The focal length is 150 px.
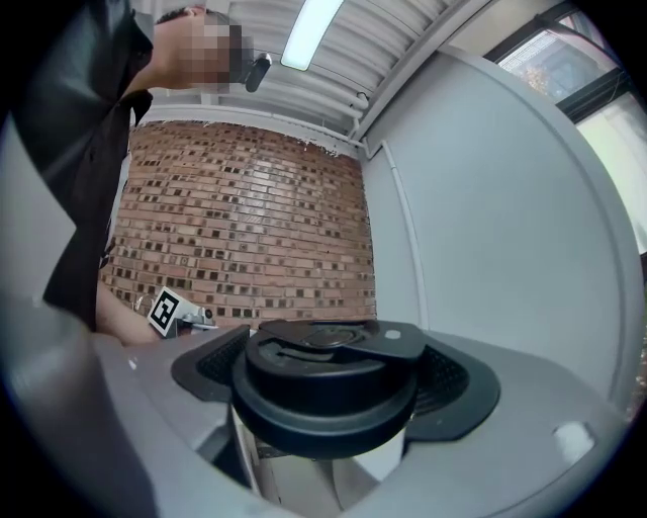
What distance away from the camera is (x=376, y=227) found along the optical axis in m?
1.178

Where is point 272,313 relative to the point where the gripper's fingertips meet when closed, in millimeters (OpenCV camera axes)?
(-292, 267, 687)

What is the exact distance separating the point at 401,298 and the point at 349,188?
98.7cm

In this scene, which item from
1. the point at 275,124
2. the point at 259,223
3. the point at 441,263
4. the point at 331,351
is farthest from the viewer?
the point at 275,124

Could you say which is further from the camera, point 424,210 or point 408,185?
point 408,185

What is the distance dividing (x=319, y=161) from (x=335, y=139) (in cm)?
49.6

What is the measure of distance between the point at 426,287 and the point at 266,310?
88.2 cm

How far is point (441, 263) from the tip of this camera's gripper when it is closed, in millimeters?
819

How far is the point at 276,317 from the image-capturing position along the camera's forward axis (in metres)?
0.795

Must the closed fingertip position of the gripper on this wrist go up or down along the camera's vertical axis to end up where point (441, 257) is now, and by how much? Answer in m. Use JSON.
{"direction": "up", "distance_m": 0.043}

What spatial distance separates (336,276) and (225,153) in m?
1.228

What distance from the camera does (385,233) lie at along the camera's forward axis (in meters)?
1.079

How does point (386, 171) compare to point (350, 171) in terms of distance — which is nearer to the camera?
point (386, 171)

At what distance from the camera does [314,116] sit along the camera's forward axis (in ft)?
4.434

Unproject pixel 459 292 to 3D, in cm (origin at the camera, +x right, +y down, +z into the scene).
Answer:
(61.5, 17.3, 56.6)

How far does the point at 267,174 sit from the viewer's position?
3.258 ft

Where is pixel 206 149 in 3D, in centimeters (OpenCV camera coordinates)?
(-90.7, -80.6, 84.3)

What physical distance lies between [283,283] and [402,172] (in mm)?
1098

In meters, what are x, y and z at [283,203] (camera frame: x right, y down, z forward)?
(-0.290, -0.350, 0.987)

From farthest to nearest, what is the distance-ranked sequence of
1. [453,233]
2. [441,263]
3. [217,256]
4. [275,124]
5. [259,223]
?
[275,124]
[259,223]
[217,256]
[441,263]
[453,233]

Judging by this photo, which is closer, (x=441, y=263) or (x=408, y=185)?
(x=441, y=263)

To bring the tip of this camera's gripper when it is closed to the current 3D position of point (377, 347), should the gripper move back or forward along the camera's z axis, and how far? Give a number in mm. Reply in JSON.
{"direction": "back", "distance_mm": 31}

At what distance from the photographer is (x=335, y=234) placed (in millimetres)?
1090

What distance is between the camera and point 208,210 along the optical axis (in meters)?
0.775

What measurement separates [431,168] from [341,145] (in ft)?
3.513

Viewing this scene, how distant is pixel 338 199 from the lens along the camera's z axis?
1.188m

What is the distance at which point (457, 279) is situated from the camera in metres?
0.586
